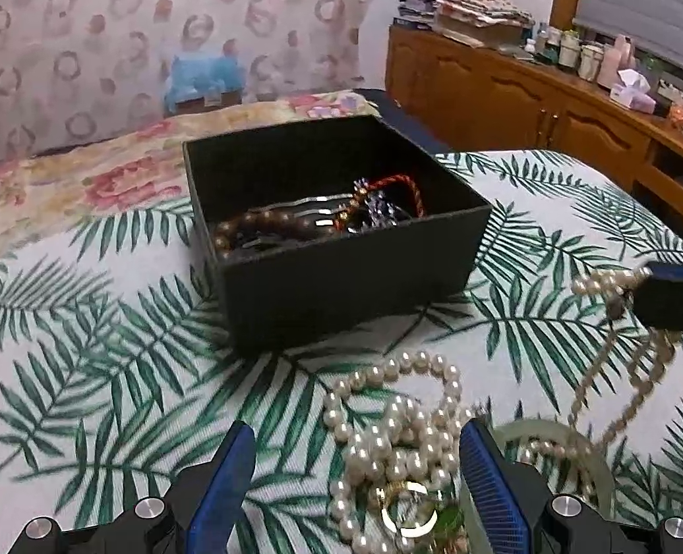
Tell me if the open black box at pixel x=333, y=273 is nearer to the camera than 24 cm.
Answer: yes
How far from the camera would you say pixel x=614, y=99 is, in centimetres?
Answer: 102.9 cm
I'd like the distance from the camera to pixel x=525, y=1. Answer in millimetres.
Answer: 1523 mm
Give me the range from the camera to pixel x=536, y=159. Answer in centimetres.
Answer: 38.0 cm
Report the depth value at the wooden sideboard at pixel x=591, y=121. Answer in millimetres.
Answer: 1086 mm
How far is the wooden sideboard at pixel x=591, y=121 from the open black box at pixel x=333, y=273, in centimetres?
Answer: 133.8 cm
